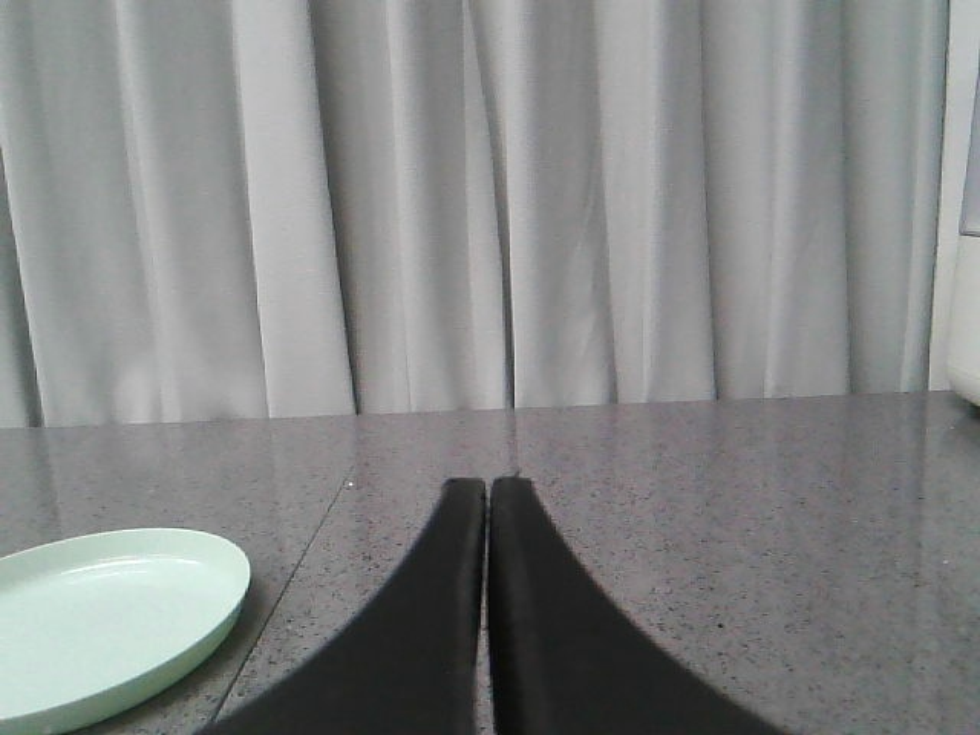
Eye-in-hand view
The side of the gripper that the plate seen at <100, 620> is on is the left.
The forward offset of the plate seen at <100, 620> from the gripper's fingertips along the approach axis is 9.6 in.
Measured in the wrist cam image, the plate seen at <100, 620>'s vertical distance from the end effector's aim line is 9.0 in down.
